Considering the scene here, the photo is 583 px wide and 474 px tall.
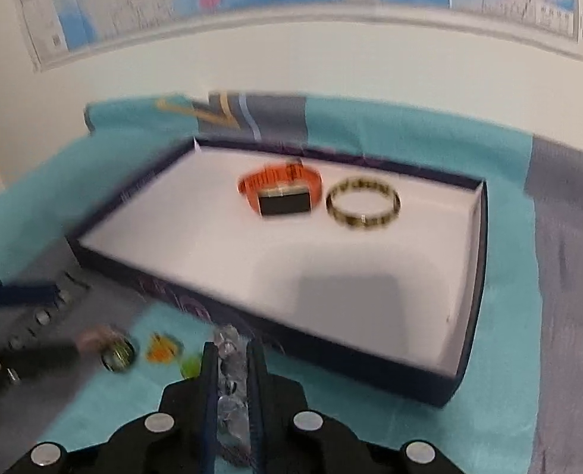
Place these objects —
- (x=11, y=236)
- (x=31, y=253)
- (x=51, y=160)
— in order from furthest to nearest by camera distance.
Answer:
(x=51, y=160) → (x=11, y=236) → (x=31, y=253)

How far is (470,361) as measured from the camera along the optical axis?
0.183 metres

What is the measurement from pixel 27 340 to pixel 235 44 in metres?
0.398

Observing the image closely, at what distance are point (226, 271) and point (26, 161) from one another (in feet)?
3.357

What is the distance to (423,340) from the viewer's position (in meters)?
0.197

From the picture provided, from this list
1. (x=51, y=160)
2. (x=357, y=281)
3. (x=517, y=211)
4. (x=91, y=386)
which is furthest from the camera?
(x=51, y=160)

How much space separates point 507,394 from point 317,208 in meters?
0.202

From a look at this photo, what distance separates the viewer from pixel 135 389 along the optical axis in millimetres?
185

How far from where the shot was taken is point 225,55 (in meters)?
0.425

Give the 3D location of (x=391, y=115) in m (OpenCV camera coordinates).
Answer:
(0.110, -0.129, 0.367)

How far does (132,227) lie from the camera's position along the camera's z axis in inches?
12.07

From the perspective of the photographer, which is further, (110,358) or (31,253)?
(31,253)

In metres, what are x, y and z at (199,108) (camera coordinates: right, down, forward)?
(-0.121, -0.179, 0.470)

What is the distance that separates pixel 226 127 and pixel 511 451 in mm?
462

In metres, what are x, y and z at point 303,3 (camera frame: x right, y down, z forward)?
(0.023, -0.255, 0.342)

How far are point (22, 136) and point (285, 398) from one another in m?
1.099

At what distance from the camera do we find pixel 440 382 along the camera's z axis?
15.0 cm

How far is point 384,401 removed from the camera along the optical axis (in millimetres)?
171

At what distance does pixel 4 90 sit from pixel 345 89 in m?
0.932

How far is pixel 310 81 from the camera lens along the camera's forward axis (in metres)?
0.402

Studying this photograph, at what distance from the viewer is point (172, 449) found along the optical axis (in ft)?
0.216

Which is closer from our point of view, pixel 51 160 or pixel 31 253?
pixel 31 253
